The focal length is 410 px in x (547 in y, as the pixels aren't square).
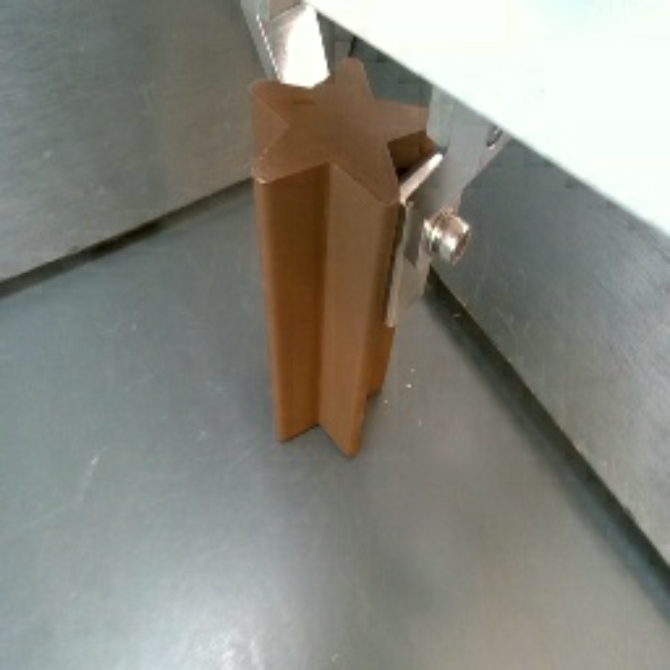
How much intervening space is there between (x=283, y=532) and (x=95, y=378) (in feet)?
0.336

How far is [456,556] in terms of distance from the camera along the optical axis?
16.0cm

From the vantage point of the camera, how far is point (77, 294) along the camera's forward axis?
207 mm

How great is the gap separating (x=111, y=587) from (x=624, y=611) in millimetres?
191

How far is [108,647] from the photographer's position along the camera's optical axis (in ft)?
0.456

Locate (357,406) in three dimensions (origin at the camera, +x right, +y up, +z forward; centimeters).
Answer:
(1.2, -2.1, 16.8)

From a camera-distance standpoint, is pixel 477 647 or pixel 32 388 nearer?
pixel 477 647

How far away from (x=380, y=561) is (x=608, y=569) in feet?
0.298

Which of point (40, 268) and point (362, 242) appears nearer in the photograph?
point (362, 242)

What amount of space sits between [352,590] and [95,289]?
16.7cm

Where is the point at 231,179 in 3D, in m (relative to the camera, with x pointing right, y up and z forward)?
(-0.056, 0.070, 0.241)

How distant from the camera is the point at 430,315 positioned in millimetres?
215

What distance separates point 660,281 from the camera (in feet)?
0.530

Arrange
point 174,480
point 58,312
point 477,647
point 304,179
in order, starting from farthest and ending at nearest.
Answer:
point 58,312
point 174,480
point 477,647
point 304,179

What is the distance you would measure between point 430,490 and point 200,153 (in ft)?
0.595

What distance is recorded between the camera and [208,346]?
0.198 m

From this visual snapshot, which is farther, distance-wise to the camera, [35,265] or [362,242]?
[35,265]

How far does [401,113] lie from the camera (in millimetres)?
139

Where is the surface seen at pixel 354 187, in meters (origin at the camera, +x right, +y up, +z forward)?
(0.008, 0.033, 0.120)

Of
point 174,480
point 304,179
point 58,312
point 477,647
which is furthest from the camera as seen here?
point 58,312

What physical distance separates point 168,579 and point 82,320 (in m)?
0.108

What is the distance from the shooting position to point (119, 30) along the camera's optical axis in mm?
208

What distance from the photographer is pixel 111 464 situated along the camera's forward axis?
168 mm
